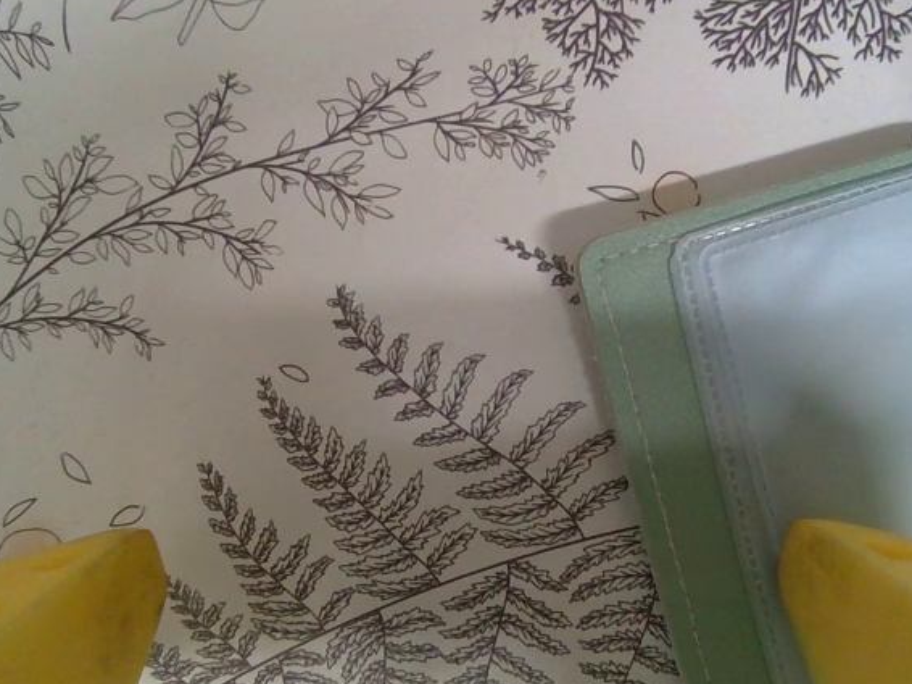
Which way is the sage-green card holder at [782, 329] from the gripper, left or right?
right
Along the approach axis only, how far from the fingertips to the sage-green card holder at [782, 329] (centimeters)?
1.4
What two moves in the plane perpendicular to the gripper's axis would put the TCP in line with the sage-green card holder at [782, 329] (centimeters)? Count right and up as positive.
[4.6, 3.0]
